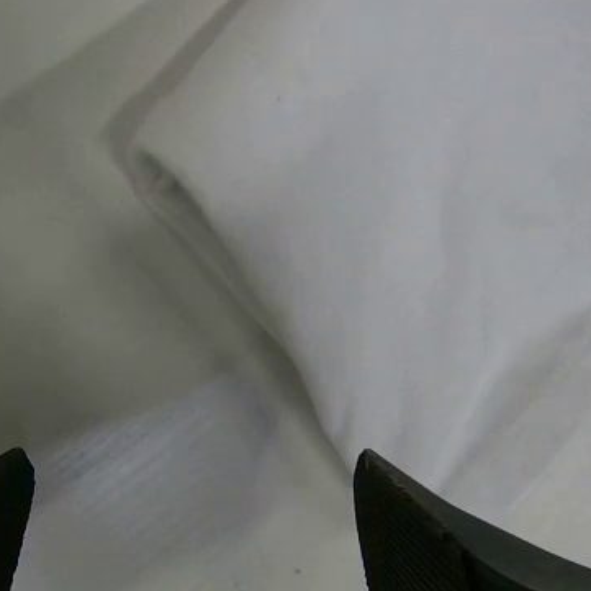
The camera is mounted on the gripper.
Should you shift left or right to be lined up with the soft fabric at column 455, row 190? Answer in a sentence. To grasp the soft fabric, the jaws have to slide right.
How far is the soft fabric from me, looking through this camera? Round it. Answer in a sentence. The distance from the camera to the soft fabric is 19 cm.
